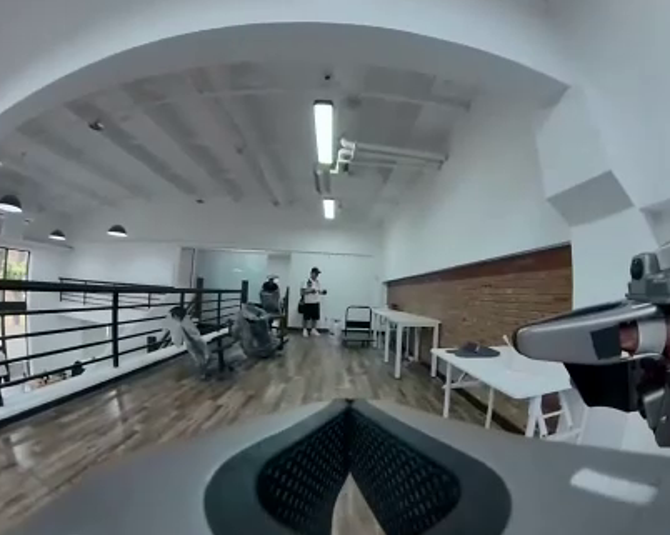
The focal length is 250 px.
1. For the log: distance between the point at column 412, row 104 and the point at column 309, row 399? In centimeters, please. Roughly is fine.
330 centimeters
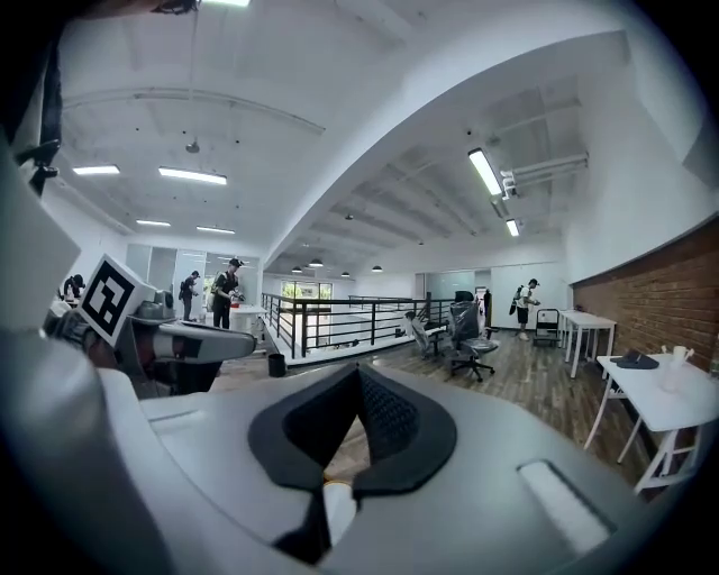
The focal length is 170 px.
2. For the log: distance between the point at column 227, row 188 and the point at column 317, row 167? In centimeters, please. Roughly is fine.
277 centimeters
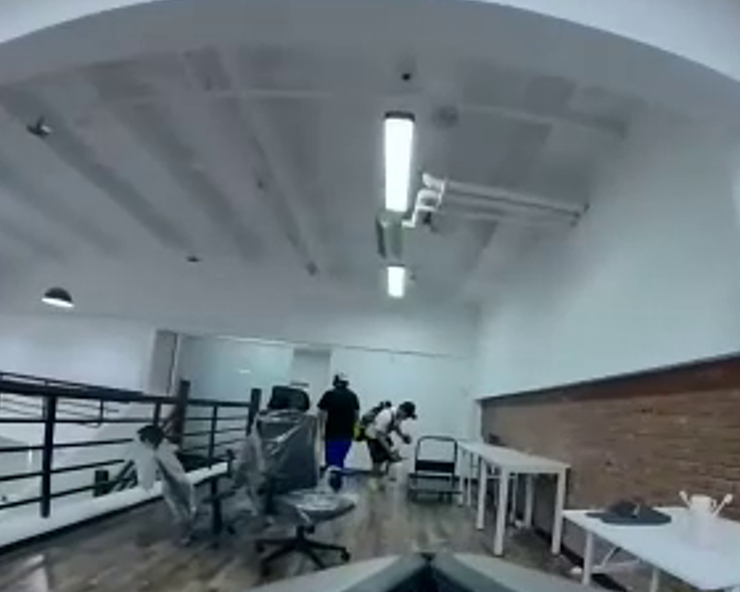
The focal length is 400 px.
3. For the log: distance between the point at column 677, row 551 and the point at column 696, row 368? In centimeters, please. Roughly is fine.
117 centimeters
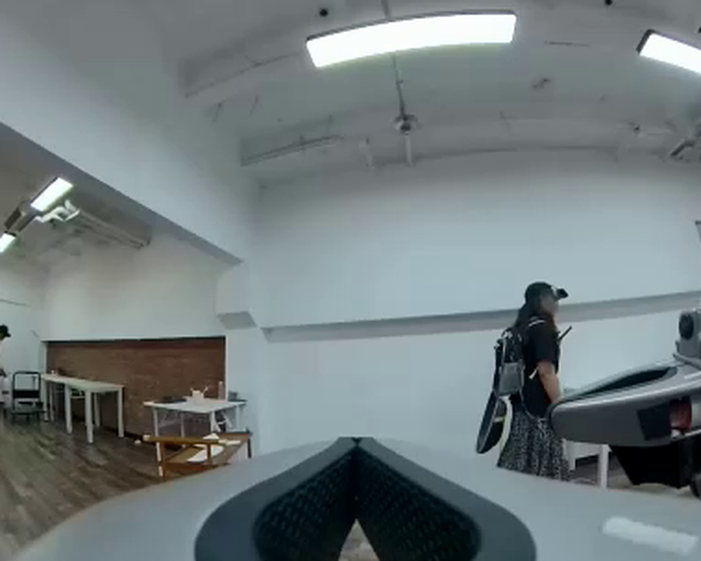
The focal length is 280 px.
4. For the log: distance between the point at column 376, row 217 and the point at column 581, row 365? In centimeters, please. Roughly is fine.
233 centimeters
